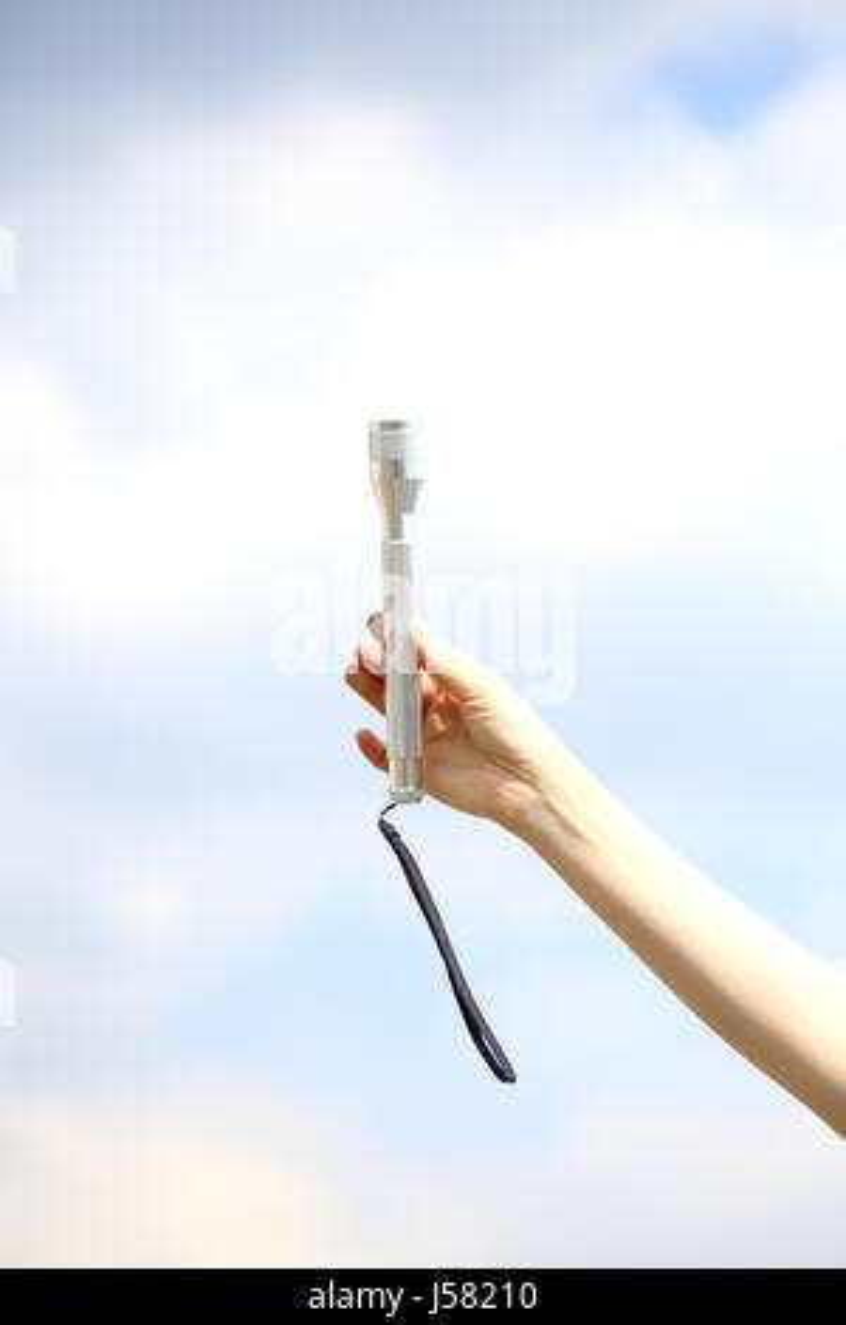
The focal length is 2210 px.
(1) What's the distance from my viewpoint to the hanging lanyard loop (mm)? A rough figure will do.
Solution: The range from the camera to the hanging lanyard loop is 965 mm.
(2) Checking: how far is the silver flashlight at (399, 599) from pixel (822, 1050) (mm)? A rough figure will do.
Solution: The 3D distance between the silver flashlight at (399, 599) and pixel (822, 1050) comes to 260 mm.
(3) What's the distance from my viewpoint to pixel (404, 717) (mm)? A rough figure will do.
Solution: From the viewpoint of this photo, pixel (404, 717) is 959 mm away.
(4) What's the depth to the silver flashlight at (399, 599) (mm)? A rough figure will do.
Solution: Seen from the camera, the silver flashlight at (399, 599) lies at a depth of 953 mm.
